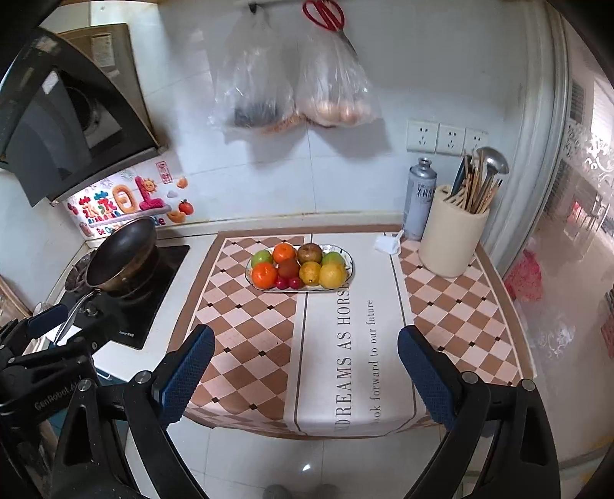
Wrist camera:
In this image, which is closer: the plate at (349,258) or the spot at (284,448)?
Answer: The plate at (349,258)
